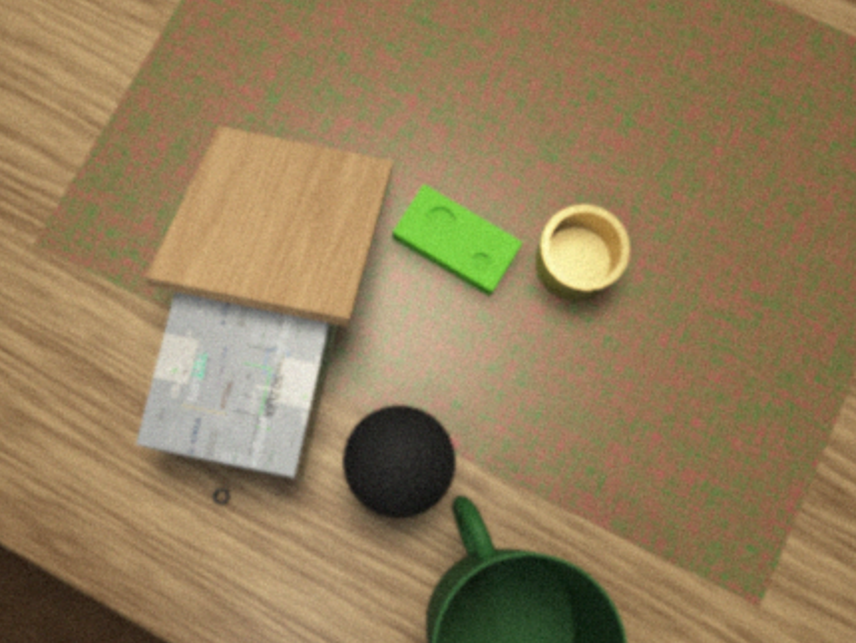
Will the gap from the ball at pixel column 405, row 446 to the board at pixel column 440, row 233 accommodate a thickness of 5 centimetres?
Yep
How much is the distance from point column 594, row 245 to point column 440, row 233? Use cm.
~10 centimetres
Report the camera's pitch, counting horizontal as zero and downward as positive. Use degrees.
~76°
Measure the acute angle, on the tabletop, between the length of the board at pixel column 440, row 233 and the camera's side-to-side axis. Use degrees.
~31°
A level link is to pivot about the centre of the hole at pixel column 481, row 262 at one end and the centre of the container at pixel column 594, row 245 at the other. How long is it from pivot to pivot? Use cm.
~6 centimetres
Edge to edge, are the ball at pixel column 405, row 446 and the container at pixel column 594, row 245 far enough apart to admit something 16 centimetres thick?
Nope
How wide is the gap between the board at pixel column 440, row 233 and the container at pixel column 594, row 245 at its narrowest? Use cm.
~1 centimetre
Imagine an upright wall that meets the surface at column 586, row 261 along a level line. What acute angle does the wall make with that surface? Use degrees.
~90°
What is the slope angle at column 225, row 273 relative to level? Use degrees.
~26°
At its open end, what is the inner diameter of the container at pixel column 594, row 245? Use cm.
~5 centimetres
